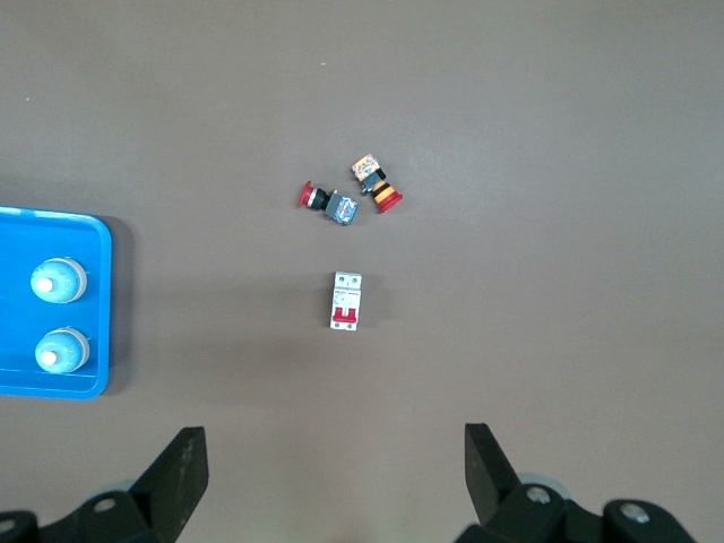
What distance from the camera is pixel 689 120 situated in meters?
0.63

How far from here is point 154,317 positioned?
2.089 feet

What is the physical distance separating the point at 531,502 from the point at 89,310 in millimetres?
685

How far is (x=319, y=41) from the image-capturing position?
0.60 m

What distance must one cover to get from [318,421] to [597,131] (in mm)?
595

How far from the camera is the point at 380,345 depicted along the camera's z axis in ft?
2.15

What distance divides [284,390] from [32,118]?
51.8cm

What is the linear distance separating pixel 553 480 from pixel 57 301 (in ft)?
2.59

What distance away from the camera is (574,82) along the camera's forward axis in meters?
0.62

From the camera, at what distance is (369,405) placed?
66.8 cm

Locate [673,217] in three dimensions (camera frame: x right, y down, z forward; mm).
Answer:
(464, -83, 650)

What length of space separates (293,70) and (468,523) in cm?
74.0

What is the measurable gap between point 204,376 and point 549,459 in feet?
1.82

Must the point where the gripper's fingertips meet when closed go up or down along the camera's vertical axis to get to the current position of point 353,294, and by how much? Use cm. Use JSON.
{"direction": "up", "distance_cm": 3.1}

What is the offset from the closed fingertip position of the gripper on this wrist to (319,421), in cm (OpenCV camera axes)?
(-5.8, 16.7, 50.4)

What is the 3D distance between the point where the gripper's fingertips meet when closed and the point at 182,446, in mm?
55

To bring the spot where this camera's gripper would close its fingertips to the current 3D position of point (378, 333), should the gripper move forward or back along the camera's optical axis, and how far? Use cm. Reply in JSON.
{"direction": "forward", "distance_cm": 49.0}

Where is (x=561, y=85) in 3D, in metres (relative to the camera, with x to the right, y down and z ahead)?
(0.281, -0.267, 0.618)

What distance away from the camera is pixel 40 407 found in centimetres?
64.8

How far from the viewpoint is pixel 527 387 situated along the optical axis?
675mm

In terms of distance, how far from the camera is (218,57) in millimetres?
595

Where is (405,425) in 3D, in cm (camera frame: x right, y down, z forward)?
(6.3, 23.6, 67.5)

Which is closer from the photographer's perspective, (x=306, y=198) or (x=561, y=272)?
(x=306, y=198)

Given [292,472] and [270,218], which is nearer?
[270,218]
